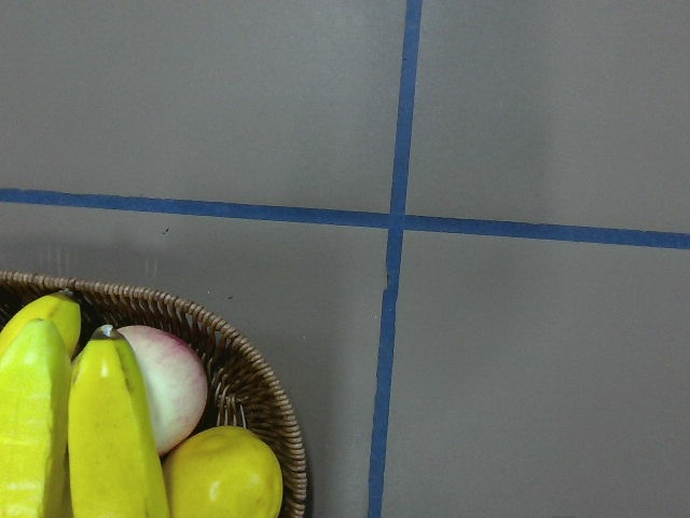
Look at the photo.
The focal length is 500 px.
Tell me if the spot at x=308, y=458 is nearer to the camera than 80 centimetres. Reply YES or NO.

YES

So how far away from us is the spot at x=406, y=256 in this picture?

The spot at x=406, y=256 sits about 33.4 centimetres away.

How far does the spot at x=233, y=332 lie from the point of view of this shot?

Roughly 29.7 centimetres.

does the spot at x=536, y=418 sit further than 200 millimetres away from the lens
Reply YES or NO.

YES

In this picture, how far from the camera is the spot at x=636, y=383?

It's 32.2 centimetres away.

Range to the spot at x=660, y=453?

32.0 centimetres from the camera.

